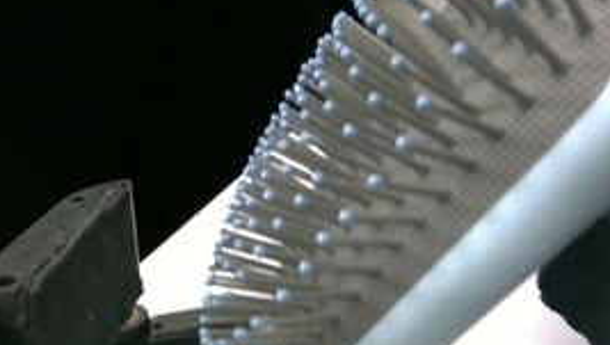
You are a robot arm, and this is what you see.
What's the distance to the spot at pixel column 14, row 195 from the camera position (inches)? roughly 45.8 in
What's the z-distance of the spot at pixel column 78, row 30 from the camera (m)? roughly 1.206 m
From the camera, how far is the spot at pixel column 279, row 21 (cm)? roughly 155.1 cm
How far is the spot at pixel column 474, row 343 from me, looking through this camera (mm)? roughly 258 mm
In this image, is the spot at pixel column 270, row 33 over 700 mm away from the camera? yes
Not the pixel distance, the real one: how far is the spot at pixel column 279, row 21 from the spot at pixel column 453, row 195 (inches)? roughly 61.2 in
